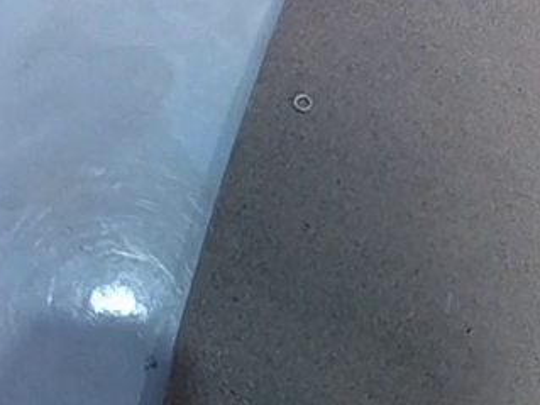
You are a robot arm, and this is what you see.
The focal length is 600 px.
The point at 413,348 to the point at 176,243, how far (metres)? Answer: The distance separating the point at 413,348 and the point at 176,243 is roughly 0.052 metres.
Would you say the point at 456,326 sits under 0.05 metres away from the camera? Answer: no
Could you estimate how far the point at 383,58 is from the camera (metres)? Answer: The depth of the point at 383,58 is 0.138 metres.
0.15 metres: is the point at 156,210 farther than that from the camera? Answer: no
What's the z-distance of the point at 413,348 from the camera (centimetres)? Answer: Relative to the camera, the point at 413,348 sits at a depth of 11.7 centimetres.
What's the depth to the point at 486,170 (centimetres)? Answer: The estimated depth of the point at 486,170 from the camera is 13.5 centimetres.
